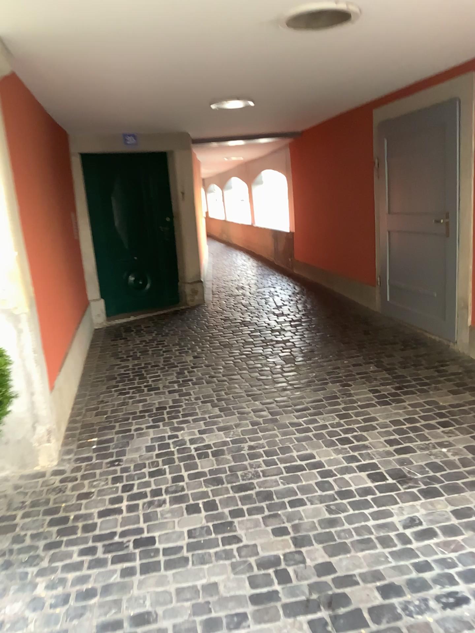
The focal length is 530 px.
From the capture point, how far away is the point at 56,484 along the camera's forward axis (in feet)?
8.81

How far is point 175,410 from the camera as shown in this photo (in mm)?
3504

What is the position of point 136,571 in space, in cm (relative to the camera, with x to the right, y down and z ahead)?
(-40, 99, 205)

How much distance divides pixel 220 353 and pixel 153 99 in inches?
83.7

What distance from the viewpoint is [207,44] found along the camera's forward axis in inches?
108

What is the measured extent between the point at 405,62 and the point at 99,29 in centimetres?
218

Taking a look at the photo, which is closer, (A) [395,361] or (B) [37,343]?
(B) [37,343]

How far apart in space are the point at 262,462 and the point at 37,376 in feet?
4.25

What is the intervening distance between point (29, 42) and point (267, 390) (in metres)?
2.51

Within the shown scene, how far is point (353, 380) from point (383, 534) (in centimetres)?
171

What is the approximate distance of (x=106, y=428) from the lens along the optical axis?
3.31 metres

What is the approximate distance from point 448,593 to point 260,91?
11.9 feet

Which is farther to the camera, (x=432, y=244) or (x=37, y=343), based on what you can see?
(x=432, y=244)

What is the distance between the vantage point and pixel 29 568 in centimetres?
211

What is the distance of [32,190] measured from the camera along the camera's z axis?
3166 millimetres

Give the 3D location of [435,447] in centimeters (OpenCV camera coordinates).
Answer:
(103, 70, 277)

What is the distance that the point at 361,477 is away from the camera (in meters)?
2.56

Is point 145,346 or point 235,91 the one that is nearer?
point 235,91

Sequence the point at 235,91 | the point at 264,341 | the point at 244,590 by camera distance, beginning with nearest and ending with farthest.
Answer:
the point at 244,590 < the point at 235,91 < the point at 264,341

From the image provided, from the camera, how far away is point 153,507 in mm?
2447

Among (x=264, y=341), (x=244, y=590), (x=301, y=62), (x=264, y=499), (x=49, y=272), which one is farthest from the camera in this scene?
(x=264, y=341)

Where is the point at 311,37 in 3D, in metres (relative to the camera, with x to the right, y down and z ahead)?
(0.39, -1.47, 2.80)

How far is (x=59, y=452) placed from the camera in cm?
302
